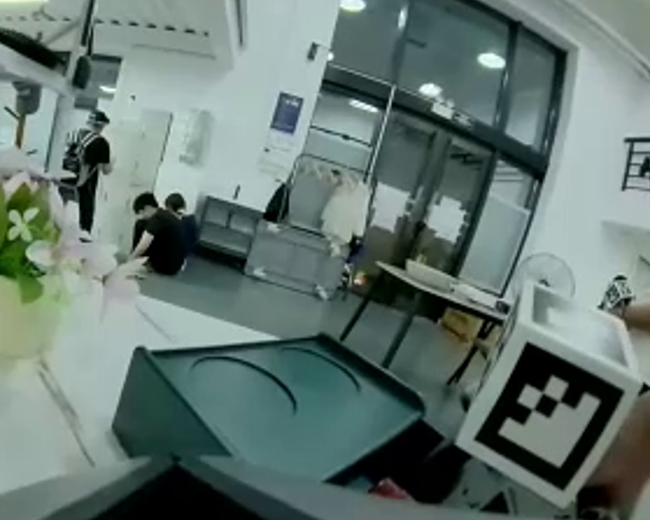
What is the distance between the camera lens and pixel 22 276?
0.19m

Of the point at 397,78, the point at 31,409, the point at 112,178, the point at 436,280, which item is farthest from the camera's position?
the point at 397,78

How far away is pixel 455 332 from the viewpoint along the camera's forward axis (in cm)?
489.7

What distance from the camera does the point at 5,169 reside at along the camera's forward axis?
0.24m

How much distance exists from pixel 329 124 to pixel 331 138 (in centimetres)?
18.3

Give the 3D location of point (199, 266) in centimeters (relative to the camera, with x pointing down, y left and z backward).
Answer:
(7.2, 135.2, -372.5)

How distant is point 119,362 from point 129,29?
4985 mm

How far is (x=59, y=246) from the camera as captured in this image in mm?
218

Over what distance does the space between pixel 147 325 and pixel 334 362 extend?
23.6cm

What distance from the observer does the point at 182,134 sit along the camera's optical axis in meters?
3.87

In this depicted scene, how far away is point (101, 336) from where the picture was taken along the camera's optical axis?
0.33m

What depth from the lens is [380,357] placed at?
308.6 cm

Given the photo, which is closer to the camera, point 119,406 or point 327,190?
point 119,406

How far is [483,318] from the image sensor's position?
2259 mm

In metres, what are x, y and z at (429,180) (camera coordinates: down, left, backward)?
(-1.060, -1.453, -5.116)

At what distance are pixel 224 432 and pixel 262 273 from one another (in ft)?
13.18

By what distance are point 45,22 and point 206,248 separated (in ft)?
12.50

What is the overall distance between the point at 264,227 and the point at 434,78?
10.483 ft

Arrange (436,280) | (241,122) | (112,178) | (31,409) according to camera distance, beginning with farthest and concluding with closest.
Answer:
1. (241,122)
2. (112,178)
3. (436,280)
4. (31,409)

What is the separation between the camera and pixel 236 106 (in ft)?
13.47

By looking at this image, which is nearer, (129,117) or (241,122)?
(129,117)

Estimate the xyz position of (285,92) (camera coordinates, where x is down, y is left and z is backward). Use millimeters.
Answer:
(-2051, 372, -4215)
